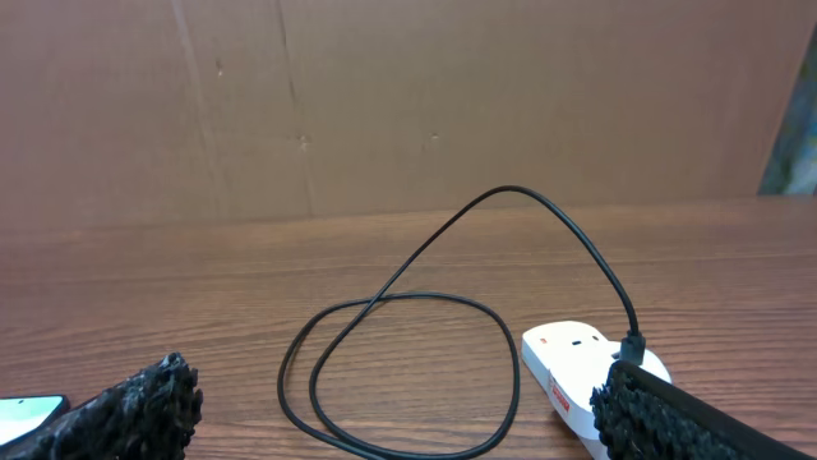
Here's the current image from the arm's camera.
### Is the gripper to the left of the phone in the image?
no

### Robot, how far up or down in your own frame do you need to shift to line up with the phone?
down 19.2 cm

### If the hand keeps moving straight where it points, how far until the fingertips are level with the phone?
15.7 cm

